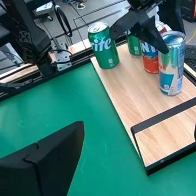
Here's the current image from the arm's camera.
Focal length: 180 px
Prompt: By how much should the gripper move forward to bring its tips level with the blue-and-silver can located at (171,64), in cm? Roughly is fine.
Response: Estimated 26 cm.

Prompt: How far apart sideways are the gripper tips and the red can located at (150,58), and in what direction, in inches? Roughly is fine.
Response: Estimate: 2 in to the right.

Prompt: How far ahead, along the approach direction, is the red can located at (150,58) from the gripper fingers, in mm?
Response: That'd be 346 mm.

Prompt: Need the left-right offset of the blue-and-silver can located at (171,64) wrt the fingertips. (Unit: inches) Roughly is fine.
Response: Roughly 3 in to the right for the blue-and-silver can located at (171,64).

